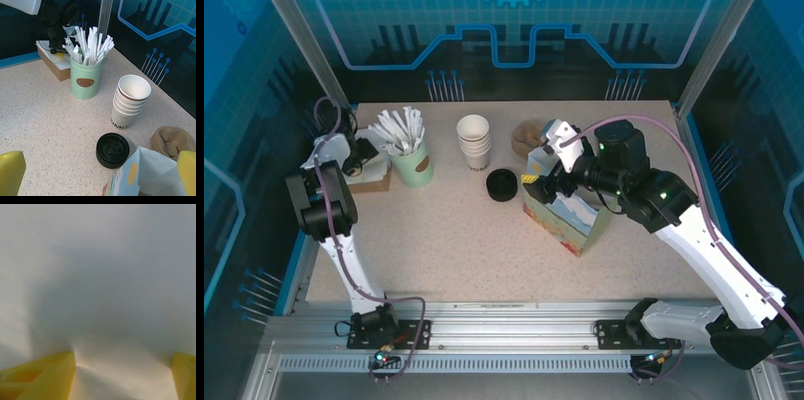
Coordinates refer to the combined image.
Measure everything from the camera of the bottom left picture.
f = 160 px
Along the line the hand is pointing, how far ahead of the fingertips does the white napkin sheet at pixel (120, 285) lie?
1.0 centimetres.
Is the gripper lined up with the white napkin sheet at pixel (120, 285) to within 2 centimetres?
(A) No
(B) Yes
A
